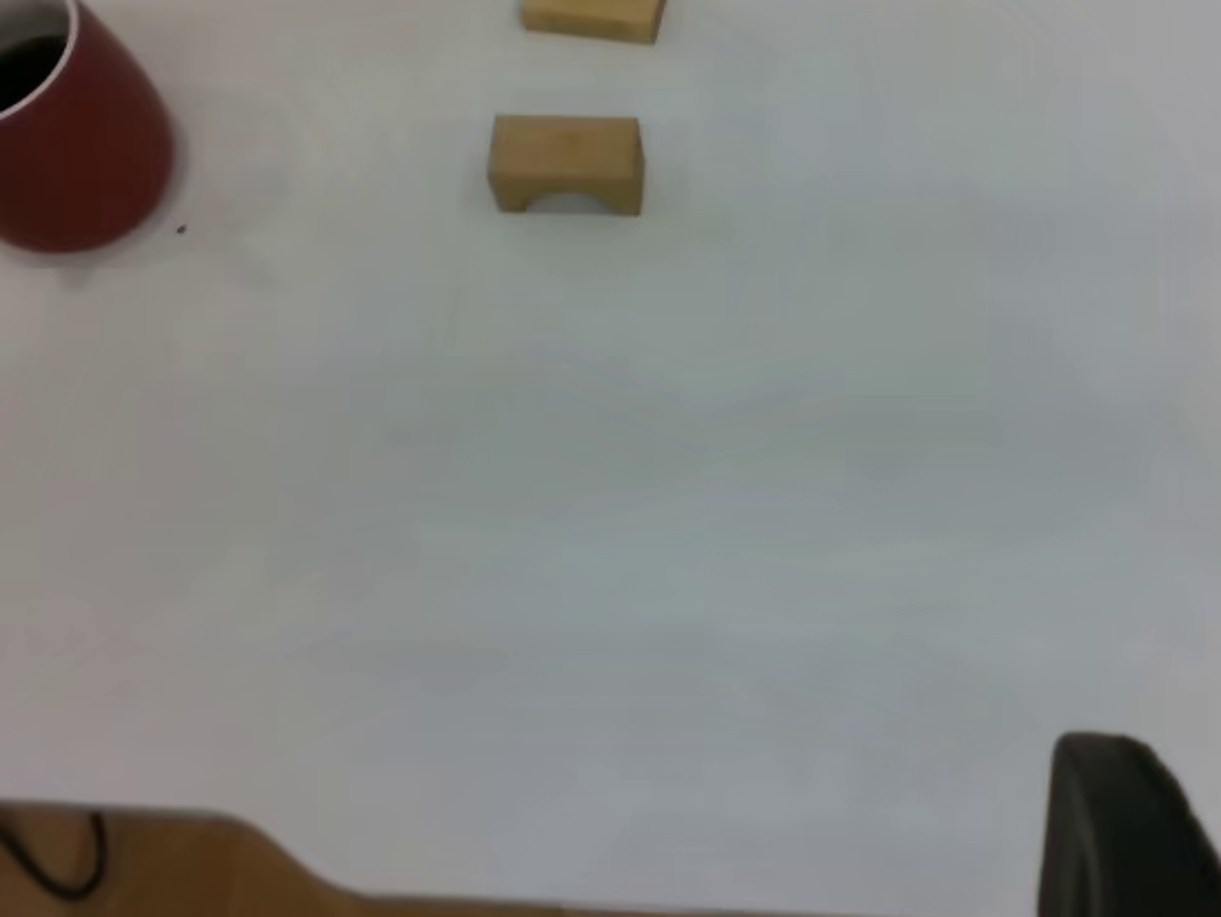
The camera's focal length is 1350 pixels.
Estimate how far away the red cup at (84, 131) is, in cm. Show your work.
Actual span ≈ 10.3 cm
Endpoints: (84, 3), (84, 249)
Span in pixels = 249 − 3 = 246 px
Depth = focal length × actual span / span in pixels = 1350 × 10.3 / 246 = 56.5 cm
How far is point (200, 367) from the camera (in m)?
0.56
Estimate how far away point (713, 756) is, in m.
0.49
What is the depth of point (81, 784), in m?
0.49
